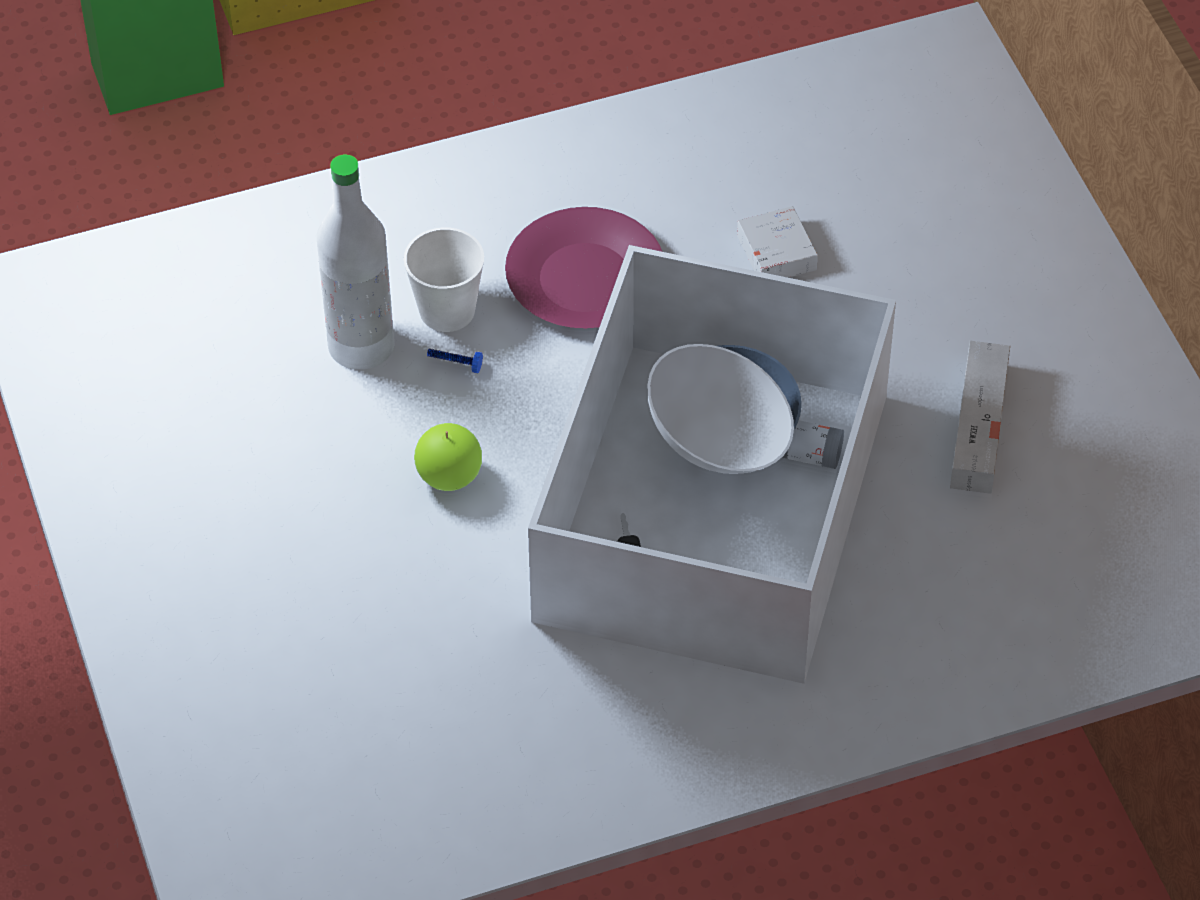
How far is the cup near (x=445, y=276) from where the picture was taken (m)?
3.91
Camera distance of the plate near (x=572, y=263) (m)?
3.95
Tell me how far it is between pixel (x=1127, y=54) and the plate near (x=572, y=263). Answer in m.
0.68
For the log: distance between the bottle near (x=816, y=444) and the box near (x=980, y=417) (m)?
0.19
What distance separates the cup near (x=445, y=276) from pixel (x=1130, y=825) (m)?
1.26
Along the viewing direction, how far away is the bottle near (x=816, y=444) (m)?
3.73
How far is pixel (x=4, y=174) from pixel (x=625, y=449) (m)?
1.75
Pixel (x=325, y=154) is how far from pixel (x=651, y=627) (m)?
1.82
